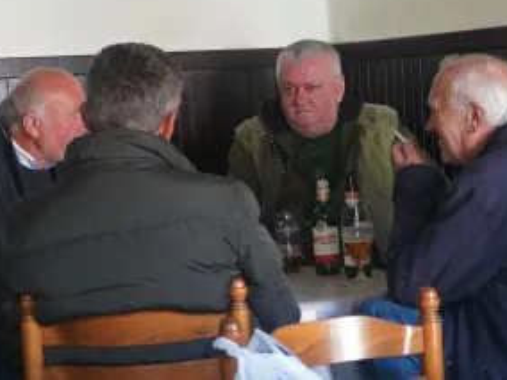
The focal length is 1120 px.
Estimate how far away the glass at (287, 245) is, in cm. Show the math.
Edges: (285, 210), (292, 272)
True size ≈ 15.7 cm
Size in pixels = √((292 - 285)² + (272 - 210)²) = 62 px
Distance from the camera = focal length · true size / size in pixels = 1120 · 15.7 / 62 = 283.6 cm
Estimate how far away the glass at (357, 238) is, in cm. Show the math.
Edges: (355, 198), (359, 277)
True size ≈ 18.9 cm
Size in pixels = √((359 - 355)² + (277 - 198)²) = 79 px
Distance from the camera = focal length · true size / size in pixels = 1120 · 18.9 / 79 = 267.9 cm
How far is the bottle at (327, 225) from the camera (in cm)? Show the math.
Edges: (322, 177), (327, 274)
True size ≈ 24.5 cm
Size in pixels = √((327 - 322)² + (274 - 177)²) = 97 px
Distance from the camera = focal length · true size / size in pixels = 1120 · 24.5 / 97 = 282.9 cm
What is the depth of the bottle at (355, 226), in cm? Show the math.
Edges: (352, 173), (352, 279)
True size ≈ 26.1 cm
Size in pixels = 279 - 173 = 106 px
Distance from the camera = focal length · true size / size in pixels = 1120 · 26.1 / 106 = 275.8 cm
